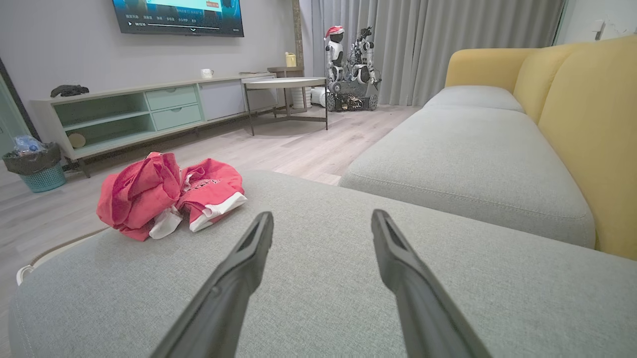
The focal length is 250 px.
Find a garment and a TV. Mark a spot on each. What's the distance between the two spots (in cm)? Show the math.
Garment: pixel (213, 193), depth ≈ 42.1 cm
TV: pixel (195, 18), depth ≈ 220.0 cm
Offset across the image ≈ 191.4 cm
Depth offset = 220.0 - 42.1 = 177.9 cm
Straight-line distance = √(offset across the image² + depth offset²) = √(191.4² + 177.9²) = 261.3 cm
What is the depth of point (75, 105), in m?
1.63
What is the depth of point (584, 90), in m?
0.72
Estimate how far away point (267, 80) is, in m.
2.27
